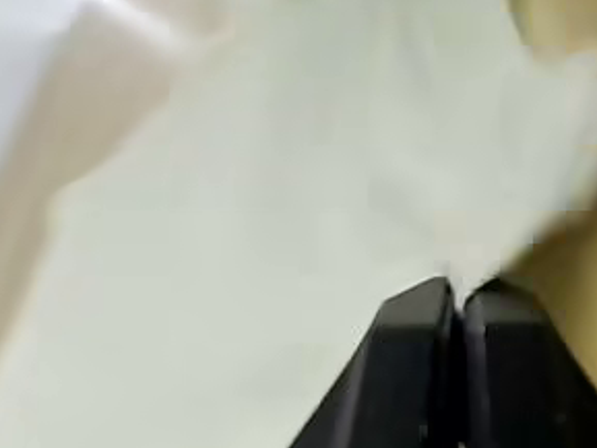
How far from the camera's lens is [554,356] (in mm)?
67

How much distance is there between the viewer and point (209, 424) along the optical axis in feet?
0.627

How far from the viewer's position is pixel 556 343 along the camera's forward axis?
0.070 meters

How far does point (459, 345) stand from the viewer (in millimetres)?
79

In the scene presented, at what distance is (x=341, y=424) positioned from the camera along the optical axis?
6.7 centimetres

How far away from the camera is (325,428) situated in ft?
0.220

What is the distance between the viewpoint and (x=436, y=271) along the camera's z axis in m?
0.132

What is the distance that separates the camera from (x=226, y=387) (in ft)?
0.630
